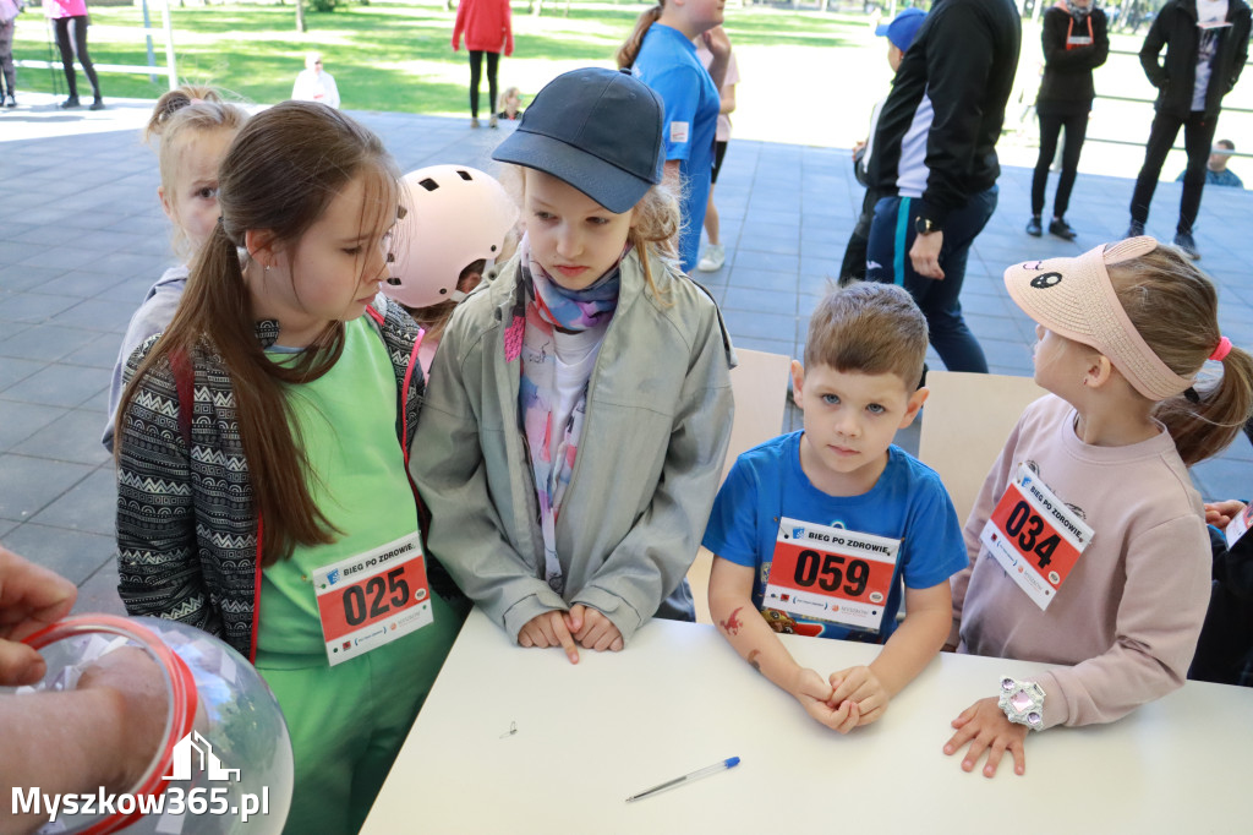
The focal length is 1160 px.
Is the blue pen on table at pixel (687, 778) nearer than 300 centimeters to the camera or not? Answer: yes
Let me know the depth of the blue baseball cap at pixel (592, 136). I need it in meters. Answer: Approximately 1.332 meters.
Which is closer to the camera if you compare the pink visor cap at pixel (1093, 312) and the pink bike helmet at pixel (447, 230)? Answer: The pink visor cap is nearer the lens.
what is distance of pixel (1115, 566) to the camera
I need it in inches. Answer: 55.9 inches.
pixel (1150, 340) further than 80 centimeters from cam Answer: yes
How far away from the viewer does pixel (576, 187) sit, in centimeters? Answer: Roughly 131.4 centimeters from the viewpoint.
